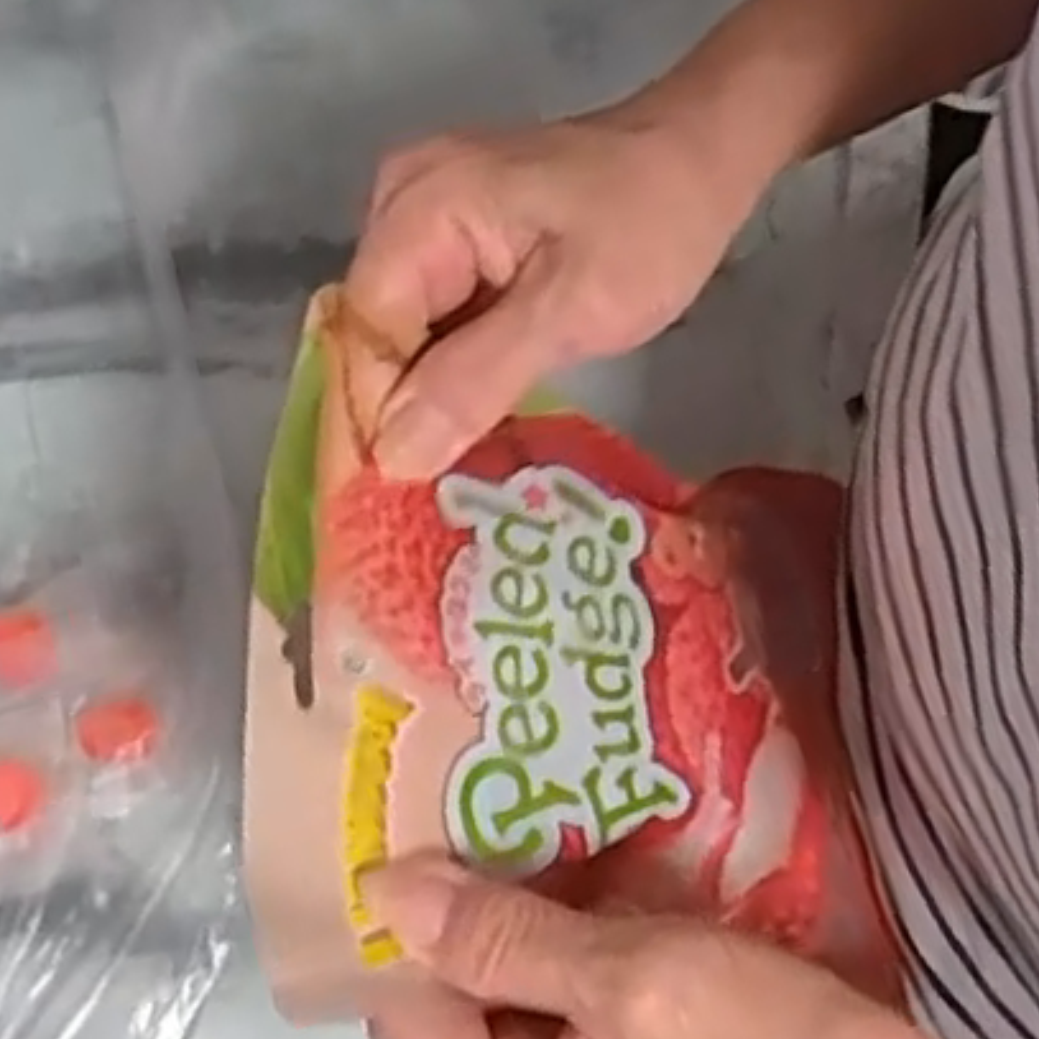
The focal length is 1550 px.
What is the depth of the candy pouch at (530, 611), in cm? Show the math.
Edge pixels: (333, 289), (333, 1018)
True size ≈ 17.6 cm
Size in the image = 1018 - 289 = 729 px
Depth = focal length · true size / size in the image = 1550 · 17.6 / 729 = 37.4 cm
